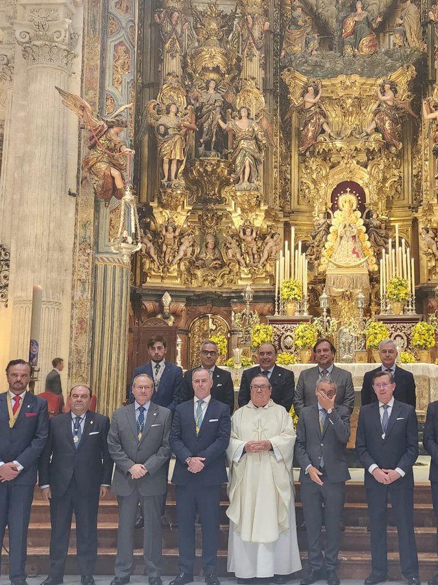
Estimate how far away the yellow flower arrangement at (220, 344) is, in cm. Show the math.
Opposite edges: (211, 335), (224, 357)
Physical size ~ 36.4 cm
Apparent size = sqrt((224 - 211)**2 + (357 - 335)**2) = 26 px
Focal length ~ 770 px
Depth = focal length * physical size / apparent size = 770 * 36.4 / 26 = 1078.0 cm
